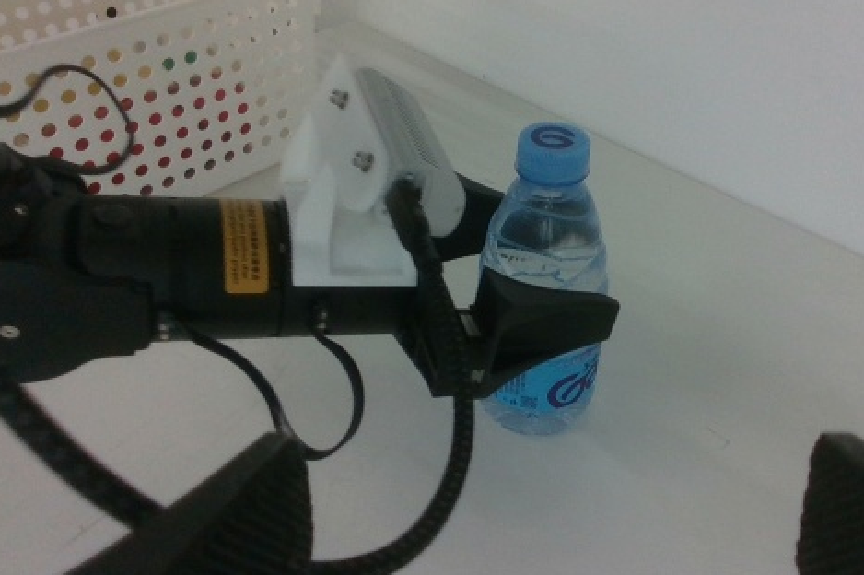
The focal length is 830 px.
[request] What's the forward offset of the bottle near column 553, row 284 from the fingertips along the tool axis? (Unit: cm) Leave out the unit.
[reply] 23.8
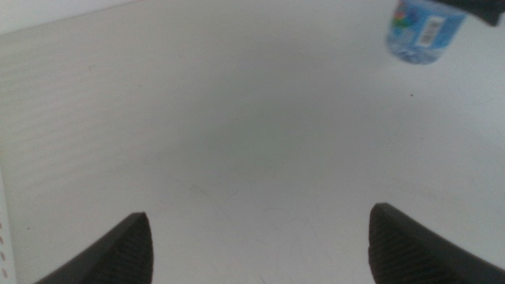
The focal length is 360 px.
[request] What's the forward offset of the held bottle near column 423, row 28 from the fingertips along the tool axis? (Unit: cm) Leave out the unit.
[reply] 28.0
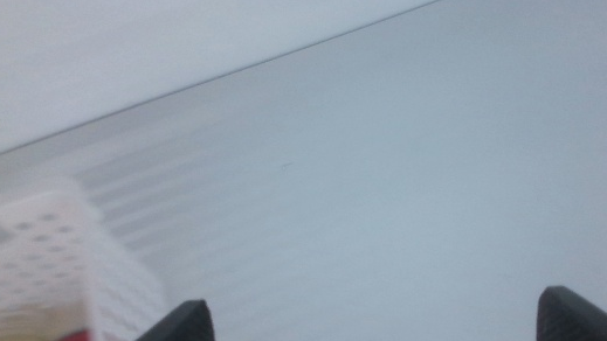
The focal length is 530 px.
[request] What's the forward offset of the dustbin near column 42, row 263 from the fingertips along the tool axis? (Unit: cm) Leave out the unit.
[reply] 20.6
